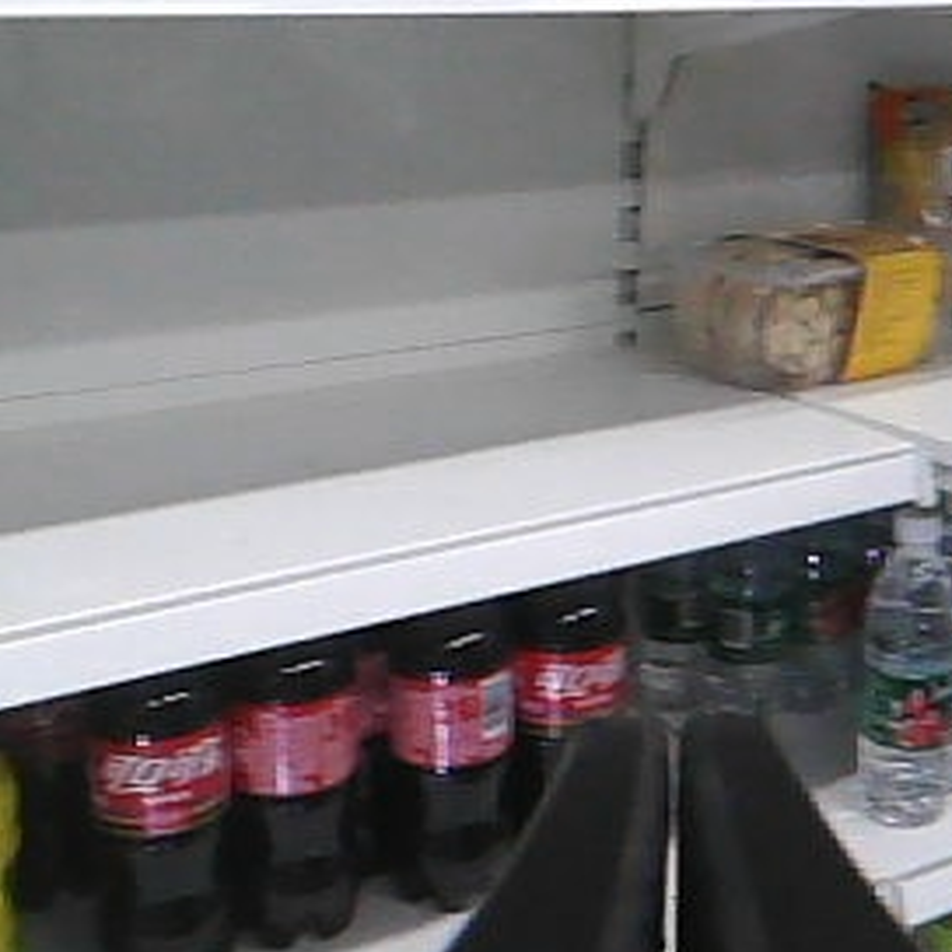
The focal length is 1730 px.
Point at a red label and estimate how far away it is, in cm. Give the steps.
Pixel: (159, 789)
Edge pixels: (94, 793), (229, 776)
Size in pixels = √((229 − 94)² + (793 − 776)²) = 136 px
Physical size ≈ 7.2 cm
Distance = focal length × physical size / size in pixels = 1730 × 7.2 / 136 = 91.6 cm
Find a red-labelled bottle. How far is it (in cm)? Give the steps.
Pixel: (299, 701)
Edge pixels: (234, 789), (353, 794)
Size in pixels = √((353 − 234)² + (794 − 789)²) = 119 px
Physical size ≈ 7.0 cm
Distance = focal length × physical size / size in pixels = 1730 × 7.0 / 119 = 101.8 cm
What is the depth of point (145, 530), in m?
0.90
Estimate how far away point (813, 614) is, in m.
1.33
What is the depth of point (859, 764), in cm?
121.4
